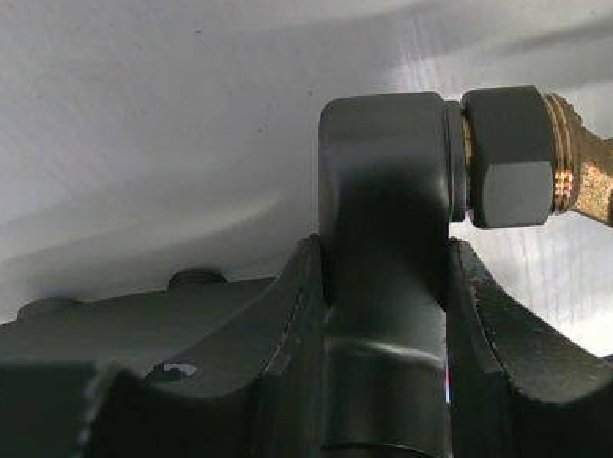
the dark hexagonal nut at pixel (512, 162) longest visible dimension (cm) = 2.7
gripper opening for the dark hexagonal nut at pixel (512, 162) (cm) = 1.6
